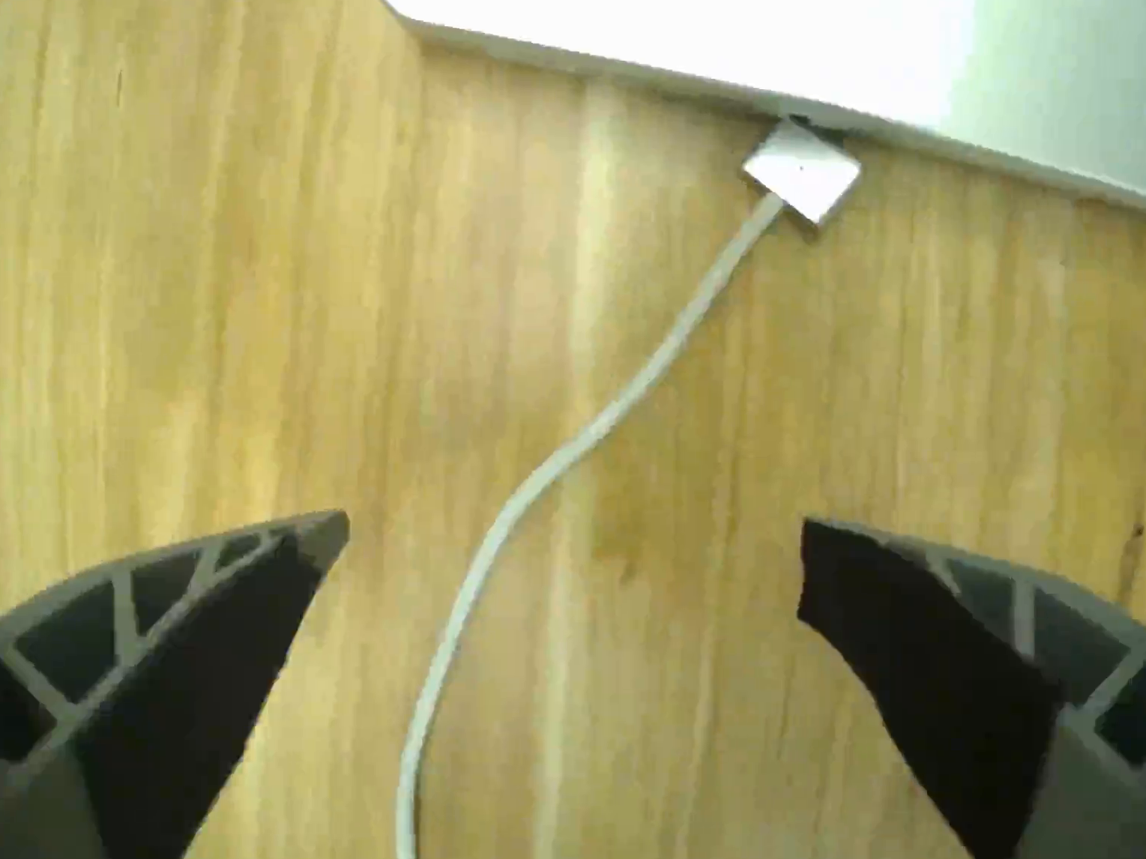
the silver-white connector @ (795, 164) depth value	4.8 inches
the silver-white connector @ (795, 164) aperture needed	0.6 inches
